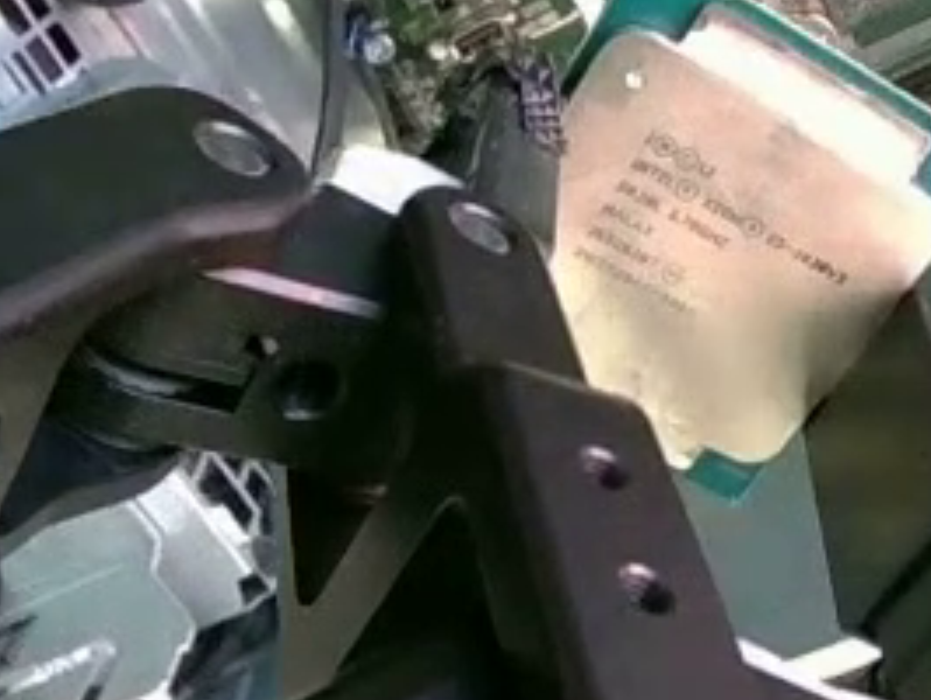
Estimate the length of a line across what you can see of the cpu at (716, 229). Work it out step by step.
Actual size ≈ 4.2 cm
Endpoints: (564, 127), (869, 331)
Size in the image = √((869 - 564)² + (331 - 127)²) = 367 px
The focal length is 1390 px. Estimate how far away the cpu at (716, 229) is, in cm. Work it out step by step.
Depth = focal length × actual size / size in the image = 1390 × 4.2 / 367 = 15.9 cm
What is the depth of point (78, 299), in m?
0.089
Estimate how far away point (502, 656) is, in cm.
8.0
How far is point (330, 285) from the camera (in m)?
0.108
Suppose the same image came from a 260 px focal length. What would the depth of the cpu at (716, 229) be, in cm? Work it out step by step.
Depth = focal length × actual size / size in the image = 260 × 4.2 / 367 = 3.0 cm
